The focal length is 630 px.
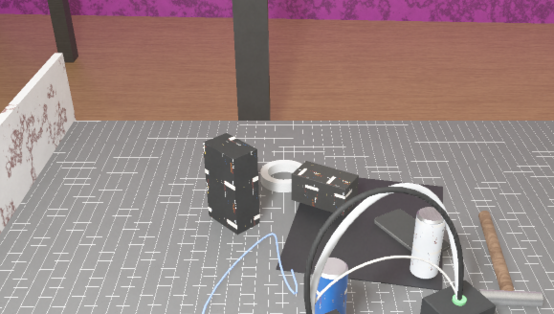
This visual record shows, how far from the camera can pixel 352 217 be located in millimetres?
901

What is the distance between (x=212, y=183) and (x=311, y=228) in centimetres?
22.4

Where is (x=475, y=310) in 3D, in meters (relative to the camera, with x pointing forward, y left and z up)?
(1.023, -0.329, -0.255)

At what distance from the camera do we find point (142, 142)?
166.7 centimetres

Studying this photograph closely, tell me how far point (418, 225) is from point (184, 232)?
1.604 ft

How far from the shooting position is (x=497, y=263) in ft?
3.845

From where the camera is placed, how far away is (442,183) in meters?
1.471

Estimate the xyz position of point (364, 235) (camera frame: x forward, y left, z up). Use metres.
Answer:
(1.294, -0.180, -0.161)

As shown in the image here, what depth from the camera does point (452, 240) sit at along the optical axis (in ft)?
3.362

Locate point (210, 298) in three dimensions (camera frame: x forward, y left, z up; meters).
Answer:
(1.133, 0.119, -0.252)

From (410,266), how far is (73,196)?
764mm

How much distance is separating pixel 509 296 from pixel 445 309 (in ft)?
0.484

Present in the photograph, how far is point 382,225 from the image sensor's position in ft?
4.293

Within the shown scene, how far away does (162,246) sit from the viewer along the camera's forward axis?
1.278m

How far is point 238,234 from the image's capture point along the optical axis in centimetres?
130.7

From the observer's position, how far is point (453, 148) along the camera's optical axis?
1.618 metres
